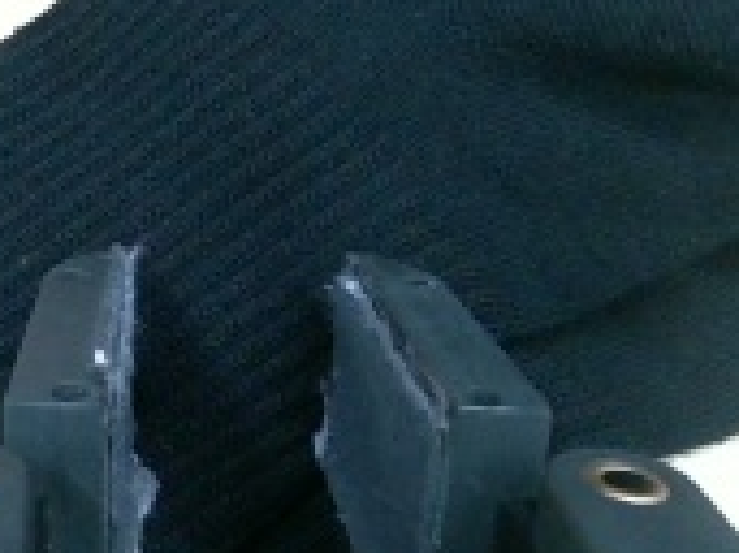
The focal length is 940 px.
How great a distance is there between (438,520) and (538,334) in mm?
46

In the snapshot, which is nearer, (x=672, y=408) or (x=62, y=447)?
(x=62, y=447)

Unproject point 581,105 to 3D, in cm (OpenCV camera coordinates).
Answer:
(2.7, -2.3, 13.7)

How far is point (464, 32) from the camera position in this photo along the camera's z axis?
0.14 metres

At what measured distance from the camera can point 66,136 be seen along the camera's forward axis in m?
0.12

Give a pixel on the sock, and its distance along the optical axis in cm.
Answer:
[455,41], 14.0 cm

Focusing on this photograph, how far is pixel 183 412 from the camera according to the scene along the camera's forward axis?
0.337 feet

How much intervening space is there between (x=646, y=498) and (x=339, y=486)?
0.113 ft

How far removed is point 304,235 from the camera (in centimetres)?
11.9

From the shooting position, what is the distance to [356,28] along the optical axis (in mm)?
138

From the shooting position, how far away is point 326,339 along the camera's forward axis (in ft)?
0.37

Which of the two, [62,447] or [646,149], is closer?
[62,447]

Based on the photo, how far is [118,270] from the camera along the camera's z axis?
0.318 ft

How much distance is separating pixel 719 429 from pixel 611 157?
3.8 cm

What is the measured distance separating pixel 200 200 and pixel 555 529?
0.06m

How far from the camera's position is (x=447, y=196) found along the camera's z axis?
12.8cm

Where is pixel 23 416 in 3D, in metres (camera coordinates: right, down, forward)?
(-0.027, 0.011, 0.070)
